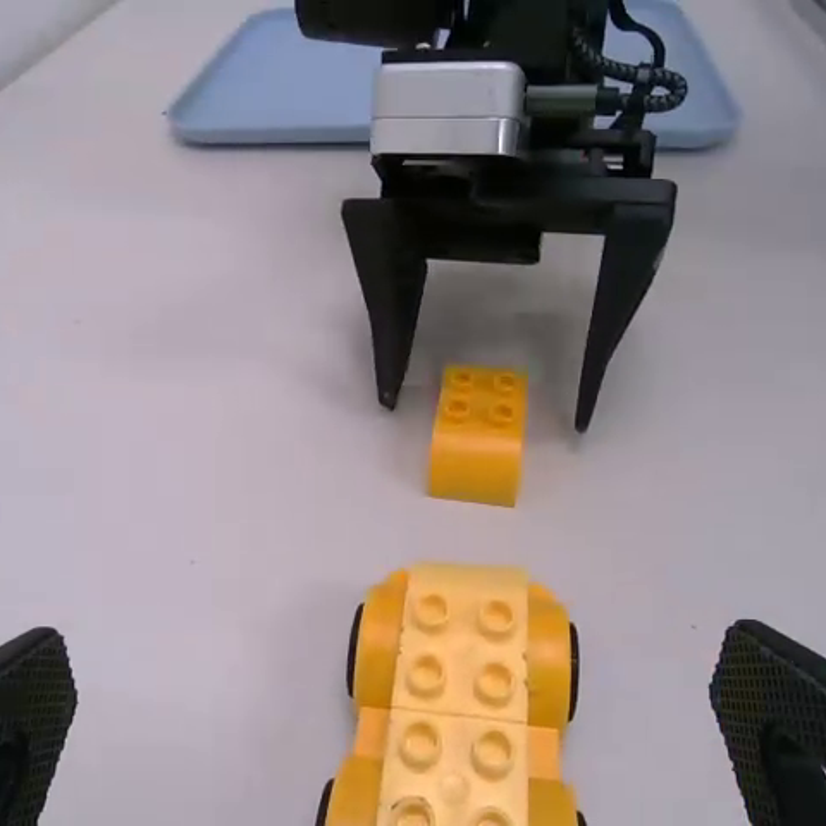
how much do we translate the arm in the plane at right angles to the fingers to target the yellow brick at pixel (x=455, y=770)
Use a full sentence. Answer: To center the yellow brick at pixel (x=455, y=770) on the tool axis, the gripper moves 13 mm to the right and 61 mm down.
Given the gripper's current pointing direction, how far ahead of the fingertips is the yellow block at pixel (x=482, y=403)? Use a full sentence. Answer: Projected onto the approach axis, the distance from the fingertips to the yellow block at pixel (x=482, y=403) comes to 154 mm.
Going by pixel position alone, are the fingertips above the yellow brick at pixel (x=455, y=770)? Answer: Yes.
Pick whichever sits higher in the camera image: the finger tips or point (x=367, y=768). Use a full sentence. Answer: The finger tips are higher in the camera image.
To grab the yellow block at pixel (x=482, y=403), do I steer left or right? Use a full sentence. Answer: The yellow block at pixel (x=482, y=403) is positioned to the gripper's right.
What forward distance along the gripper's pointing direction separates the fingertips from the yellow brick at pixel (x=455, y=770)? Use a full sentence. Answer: Along the tool axis, the yellow brick at pixel (x=455, y=770) sits beyond the tool tip by 28 mm.
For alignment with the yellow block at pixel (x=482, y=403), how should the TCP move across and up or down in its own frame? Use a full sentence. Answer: To line the gripper up with the yellow block at pixel (x=482, y=403) in its own frame, it should move 33 mm to the right and 31 mm down.
